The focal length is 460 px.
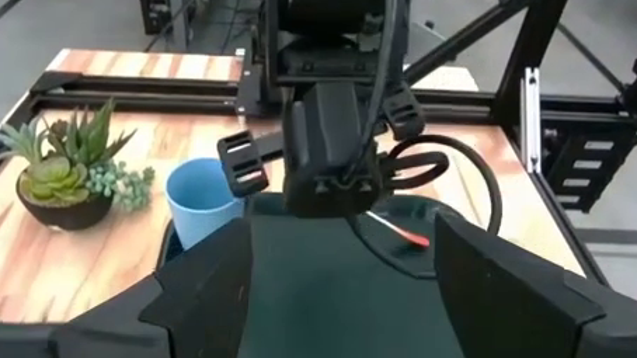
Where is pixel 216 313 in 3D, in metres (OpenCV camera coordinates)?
(-0.017, 0.023, 0.077)

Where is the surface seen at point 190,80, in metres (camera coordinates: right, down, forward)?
(-0.214, -0.164, 0.740)

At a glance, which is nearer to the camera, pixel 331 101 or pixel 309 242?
pixel 331 101

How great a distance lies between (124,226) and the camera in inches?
20.82

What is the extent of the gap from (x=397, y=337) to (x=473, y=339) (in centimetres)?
39.8

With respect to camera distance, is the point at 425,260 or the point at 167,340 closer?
the point at 167,340

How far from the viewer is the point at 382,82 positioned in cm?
25.6

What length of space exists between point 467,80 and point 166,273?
85.1 cm

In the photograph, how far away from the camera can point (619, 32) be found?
10.655 ft

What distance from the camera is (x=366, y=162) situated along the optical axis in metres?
0.261

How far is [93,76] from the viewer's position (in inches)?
28.60

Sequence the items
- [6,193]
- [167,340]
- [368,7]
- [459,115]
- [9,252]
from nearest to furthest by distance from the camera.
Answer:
[167,340] → [368,7] → [9,252] → [6,193] → [459,115]

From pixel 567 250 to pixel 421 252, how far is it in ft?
0.607

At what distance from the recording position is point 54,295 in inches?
17.95

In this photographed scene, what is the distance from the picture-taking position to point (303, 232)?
550mm

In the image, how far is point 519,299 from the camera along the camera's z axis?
0.073 metres

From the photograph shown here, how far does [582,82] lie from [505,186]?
8.025ft

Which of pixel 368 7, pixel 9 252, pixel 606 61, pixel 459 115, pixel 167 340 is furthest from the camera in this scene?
pixel 606 61

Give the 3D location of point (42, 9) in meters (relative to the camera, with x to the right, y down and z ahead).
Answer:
(-1.744, -1.073, 2.729)

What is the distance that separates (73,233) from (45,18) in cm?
274.4

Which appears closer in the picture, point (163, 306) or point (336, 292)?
point (163, 306)

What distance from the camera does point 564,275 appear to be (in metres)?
0.075

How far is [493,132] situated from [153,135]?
0.531m
